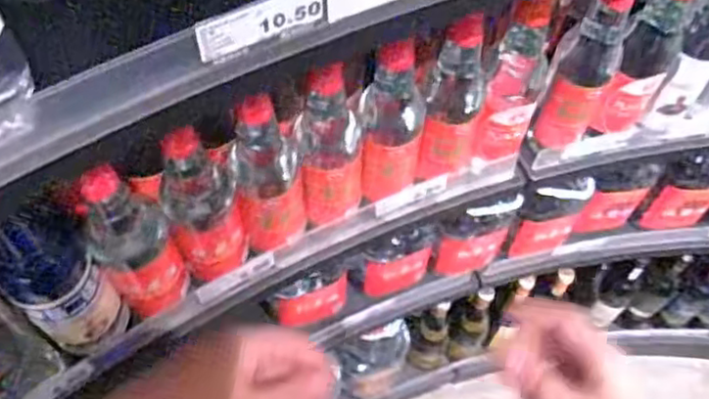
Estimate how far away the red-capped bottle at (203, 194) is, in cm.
63.7
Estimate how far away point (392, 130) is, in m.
0.654
